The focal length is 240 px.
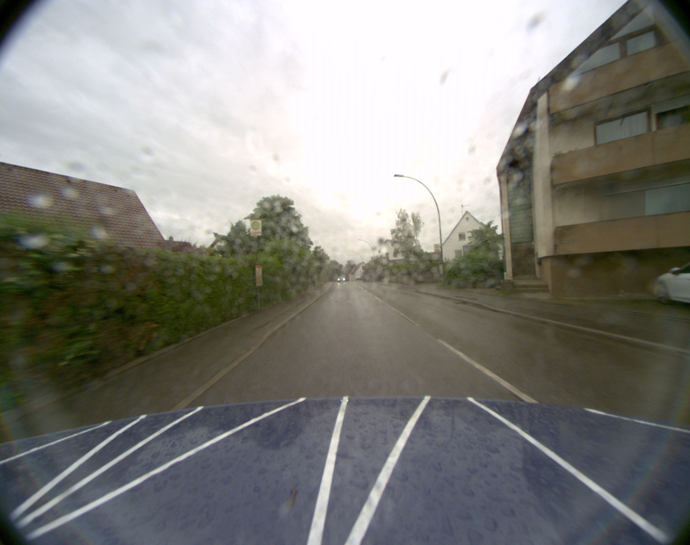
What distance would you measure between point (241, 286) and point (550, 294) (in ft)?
42.7

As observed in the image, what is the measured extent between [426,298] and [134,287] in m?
14.0

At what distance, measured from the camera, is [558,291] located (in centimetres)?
1006

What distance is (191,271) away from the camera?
220 inches

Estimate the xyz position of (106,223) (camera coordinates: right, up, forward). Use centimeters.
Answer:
(-1451, 309, 1464)

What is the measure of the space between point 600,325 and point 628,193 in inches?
243

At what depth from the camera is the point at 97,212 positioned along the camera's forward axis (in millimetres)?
14935

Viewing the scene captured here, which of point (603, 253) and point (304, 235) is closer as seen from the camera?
point (603, 253)

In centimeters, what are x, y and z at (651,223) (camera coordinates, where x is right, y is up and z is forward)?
(992, 169, 788)

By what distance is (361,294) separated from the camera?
63.5ft

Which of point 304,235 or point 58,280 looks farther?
point 304,235

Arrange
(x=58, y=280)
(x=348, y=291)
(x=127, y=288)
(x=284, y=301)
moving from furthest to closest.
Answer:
(x=348, y=291) → (x=284, y=301) → (x=127, y=288) → (x=58, y=280)

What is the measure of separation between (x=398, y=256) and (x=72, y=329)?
64278mm

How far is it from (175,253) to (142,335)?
4312mm

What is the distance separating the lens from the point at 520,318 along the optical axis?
26.2 feet

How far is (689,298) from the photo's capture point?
6.13m

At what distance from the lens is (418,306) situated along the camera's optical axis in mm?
11785

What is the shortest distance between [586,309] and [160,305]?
39.2 feet

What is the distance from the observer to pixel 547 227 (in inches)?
396

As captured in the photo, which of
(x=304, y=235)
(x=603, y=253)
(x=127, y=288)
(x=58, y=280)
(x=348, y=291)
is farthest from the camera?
(x=304, y=235)

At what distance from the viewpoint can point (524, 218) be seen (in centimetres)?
1541

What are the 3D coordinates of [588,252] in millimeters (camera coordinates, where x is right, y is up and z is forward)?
(8719, 798, 8736)
